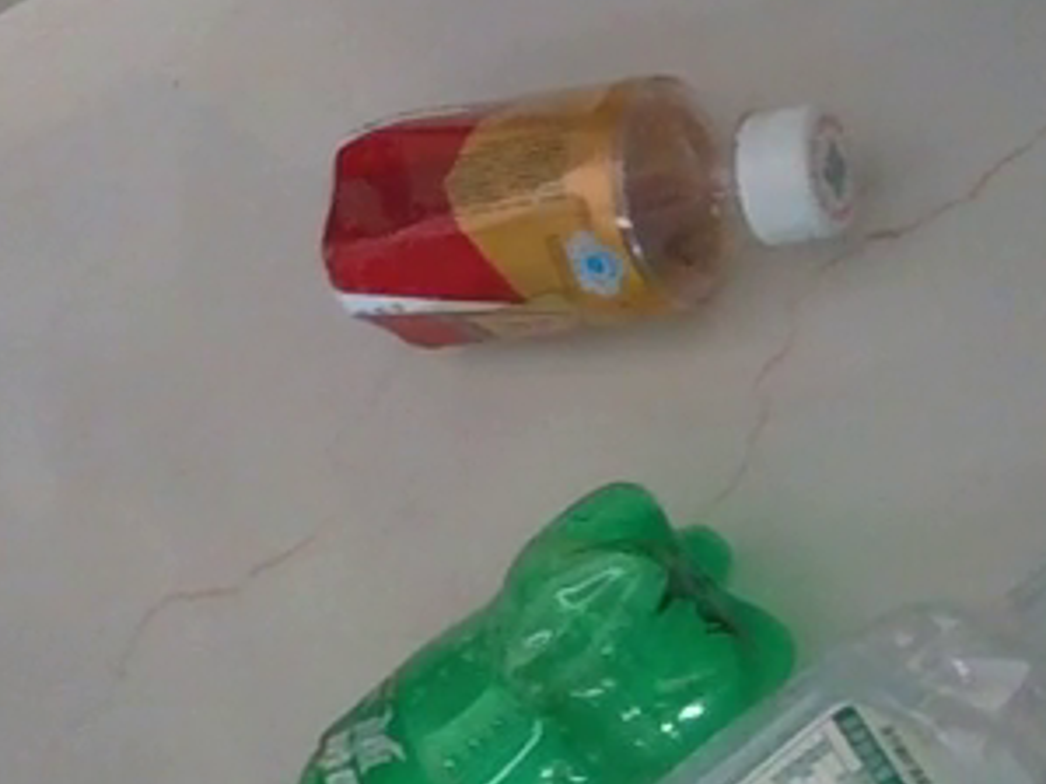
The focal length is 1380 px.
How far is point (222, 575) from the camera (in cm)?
43.0
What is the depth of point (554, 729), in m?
0.279
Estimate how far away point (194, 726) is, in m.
0.418
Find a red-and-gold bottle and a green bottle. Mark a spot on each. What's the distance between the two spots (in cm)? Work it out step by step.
Red-and-gold bottle: at (543, 215), depth ≈ 32.2 cm
Green bottle: at (509, 747), depth ≈ 28.2 cm
Difference in the image plane ≈ 11.3 cm
Depth difference = 32.2 − 28.2 = 4.0 cm
Distance = √(difference in the image plane² + depth difference²) = √(11.3² + 4.0²) = 12.0 cm
